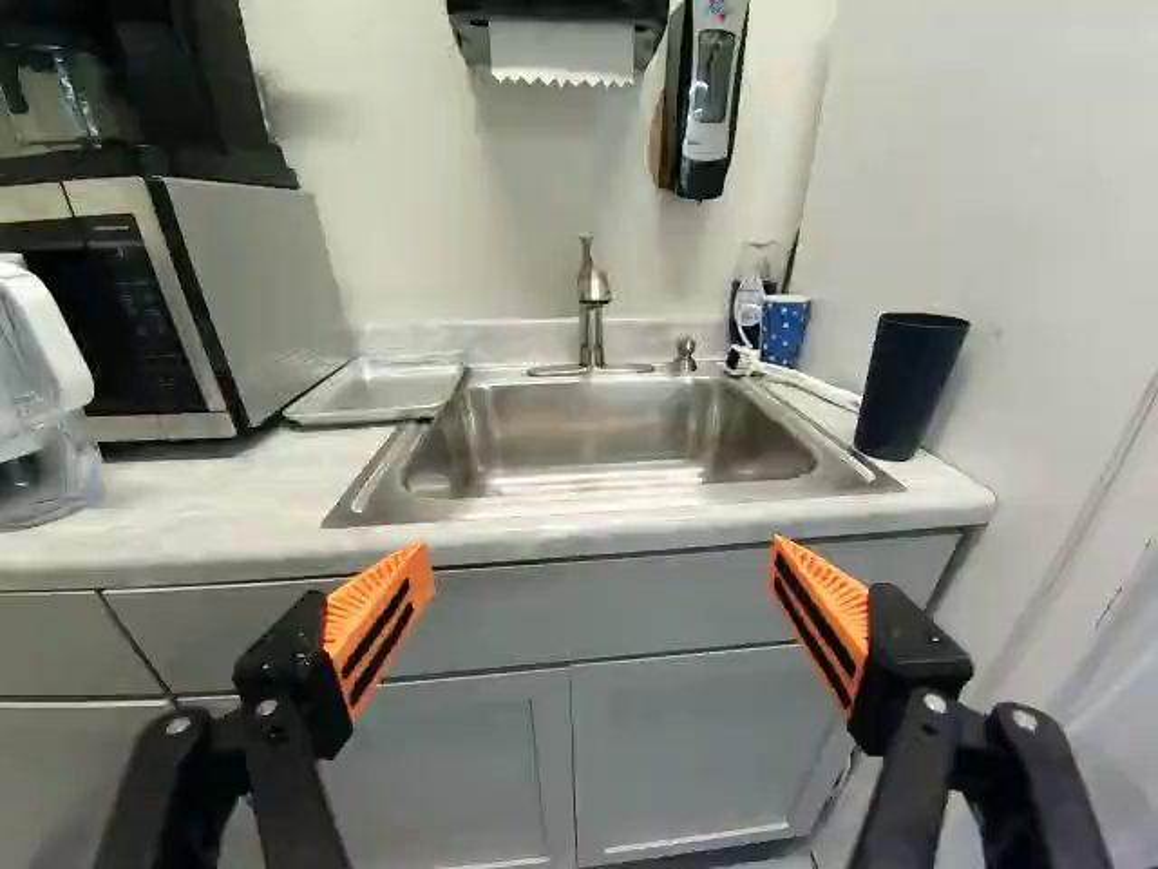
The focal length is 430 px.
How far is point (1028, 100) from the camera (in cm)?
40.9
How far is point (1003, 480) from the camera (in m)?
0.464
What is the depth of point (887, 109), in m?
0.602
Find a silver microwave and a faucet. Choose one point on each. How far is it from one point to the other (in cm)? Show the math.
Silver microwave: at (194, 290), depth ~ 48.2 cm
Faucet: at (592, 285), depth ~ 63.7 cm
Difference in the image plane ~ 45.6 cm
Depth difference = 63.7 - 48.2 = 15.5 cm
Straight-line distance = sqrt(difference in the image plane**2 + depth difference**2) = sqrt(45.6**2 + 15.5**2) = 48.2 cm
